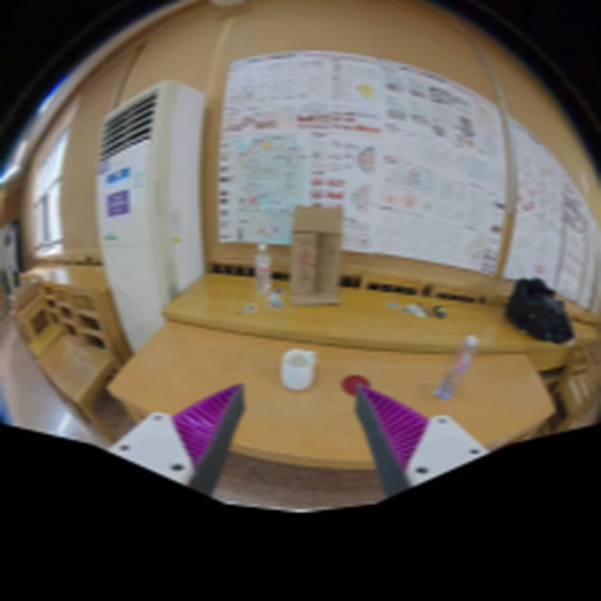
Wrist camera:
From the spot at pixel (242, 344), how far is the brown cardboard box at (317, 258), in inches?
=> 20.1 inches
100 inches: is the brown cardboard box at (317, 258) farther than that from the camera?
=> No
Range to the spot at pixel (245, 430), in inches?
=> 20.5 inches
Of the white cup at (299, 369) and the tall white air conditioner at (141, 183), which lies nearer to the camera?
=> The white cup
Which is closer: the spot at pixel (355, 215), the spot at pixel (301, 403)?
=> The spot at pixel (301, 403)
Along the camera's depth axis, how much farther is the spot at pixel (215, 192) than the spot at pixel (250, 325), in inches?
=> 9.8 inches
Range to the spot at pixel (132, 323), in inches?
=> 44.2 inches
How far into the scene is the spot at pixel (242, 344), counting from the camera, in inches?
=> 32.9 inches
